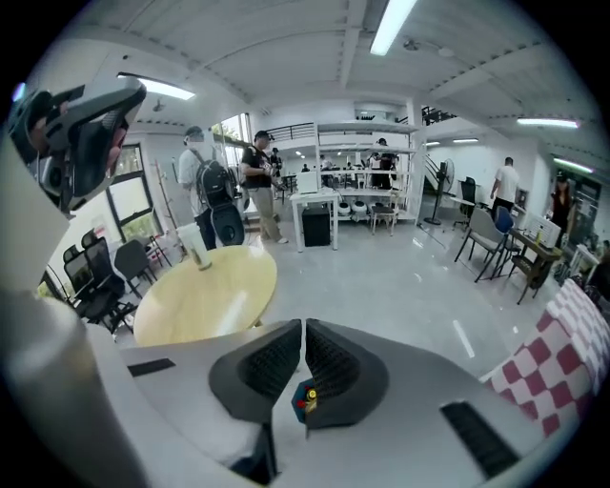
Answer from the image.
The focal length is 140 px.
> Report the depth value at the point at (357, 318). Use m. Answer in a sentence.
In camera coordinates, the point at (357, 318) has a depth of 1.06 metres.
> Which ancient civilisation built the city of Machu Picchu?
Machu Picchu was built by the Inca civilisation.
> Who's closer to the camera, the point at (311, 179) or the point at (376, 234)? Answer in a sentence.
Depth-wise, of the point at (311, 179) and the point at (376, 234), the nearer is the point at (311, 179).
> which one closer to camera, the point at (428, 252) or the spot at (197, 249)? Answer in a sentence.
Of the point at (428, 252) and the spot at (197, 249), the one in front from the camera's view is the spot at (197, 249).
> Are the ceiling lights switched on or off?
Switched on
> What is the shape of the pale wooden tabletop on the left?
Round
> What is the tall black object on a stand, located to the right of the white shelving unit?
It is a standing fan.
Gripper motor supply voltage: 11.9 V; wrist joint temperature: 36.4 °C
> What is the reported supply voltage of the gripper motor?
11.9 V
